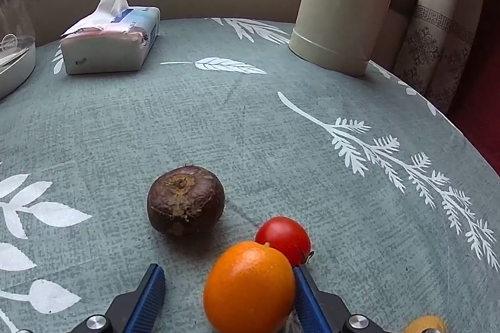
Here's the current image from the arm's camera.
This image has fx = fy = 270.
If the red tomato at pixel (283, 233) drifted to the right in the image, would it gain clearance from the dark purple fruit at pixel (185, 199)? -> yes
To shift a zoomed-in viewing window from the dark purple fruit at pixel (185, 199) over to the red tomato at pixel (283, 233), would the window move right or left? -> right
